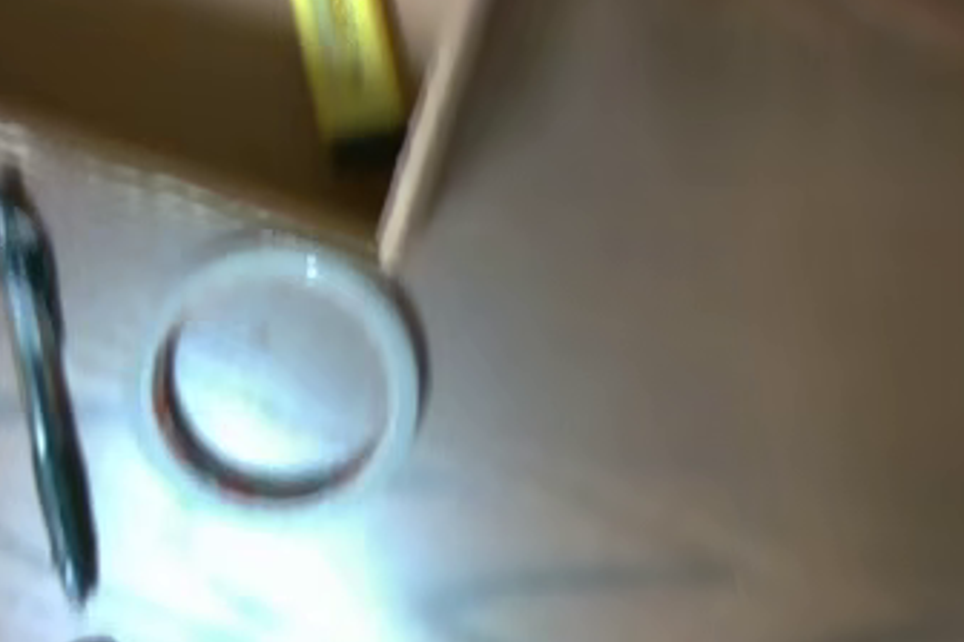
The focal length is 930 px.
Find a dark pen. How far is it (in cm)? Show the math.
Pixel: (21, 245)
Edge pixels: (8, 164), (81, 602)
Size in pixels = sqrt((81 - 8)^2 + (602 - 164)^2) = 444 px
Physical size ≈ 14.7 cm
Distance = focal length * physical size / size in pixels = 930 * 14.7 / 444 = 30.8 cm
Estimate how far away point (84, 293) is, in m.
0.298
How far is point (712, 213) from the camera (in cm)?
30.3
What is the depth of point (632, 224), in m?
0.303
